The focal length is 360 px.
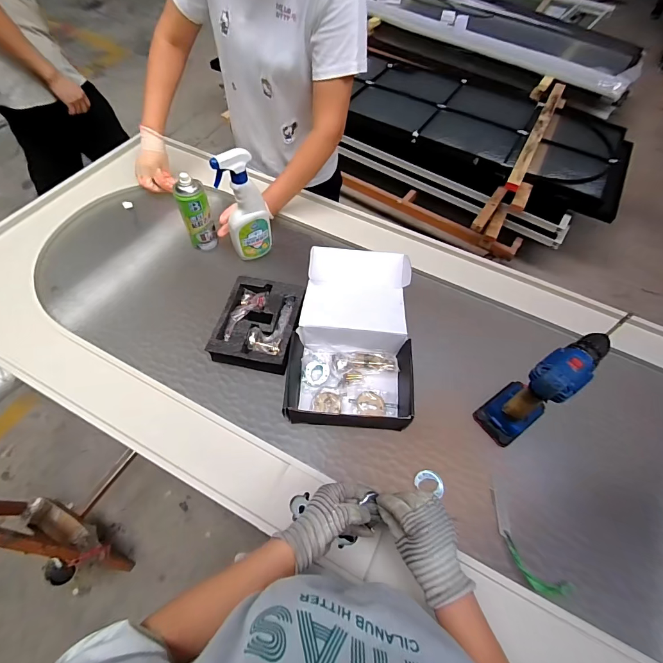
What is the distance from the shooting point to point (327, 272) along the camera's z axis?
0.810m

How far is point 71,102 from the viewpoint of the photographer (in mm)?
1322

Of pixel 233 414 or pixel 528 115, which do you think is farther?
pixel 528 115

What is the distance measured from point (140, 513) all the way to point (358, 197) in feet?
6.389

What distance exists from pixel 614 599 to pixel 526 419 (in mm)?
284

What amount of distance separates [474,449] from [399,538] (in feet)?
0.893

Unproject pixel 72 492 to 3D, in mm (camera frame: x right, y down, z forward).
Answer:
(-1005, 623, 1388)

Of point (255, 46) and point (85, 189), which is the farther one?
point (85, 189)

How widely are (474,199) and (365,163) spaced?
2.139ft

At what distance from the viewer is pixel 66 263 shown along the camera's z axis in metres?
0.868

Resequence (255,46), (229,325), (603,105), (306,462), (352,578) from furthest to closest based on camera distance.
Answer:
1. (603,105)
2. (255,46)
3. (229,325)
4. (306,462)
5. (352,578)

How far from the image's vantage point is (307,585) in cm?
33.9

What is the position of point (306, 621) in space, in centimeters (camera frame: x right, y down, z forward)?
(-2.0, 23.4, 28.9)

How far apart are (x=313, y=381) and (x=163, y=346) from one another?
31.8 cm

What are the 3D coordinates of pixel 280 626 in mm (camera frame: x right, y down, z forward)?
(-39, 225, 273)

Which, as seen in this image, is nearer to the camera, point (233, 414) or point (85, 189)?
point (233, 414)

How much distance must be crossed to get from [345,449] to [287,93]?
2.695 feet

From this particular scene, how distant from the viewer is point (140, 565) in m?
1.288

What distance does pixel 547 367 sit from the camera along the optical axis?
50.6cm

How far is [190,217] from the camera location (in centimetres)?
80.2

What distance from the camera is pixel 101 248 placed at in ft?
3.023

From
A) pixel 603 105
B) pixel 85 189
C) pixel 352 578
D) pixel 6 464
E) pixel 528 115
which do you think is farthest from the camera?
pixel 603 105

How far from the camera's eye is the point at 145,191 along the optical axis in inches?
38.56
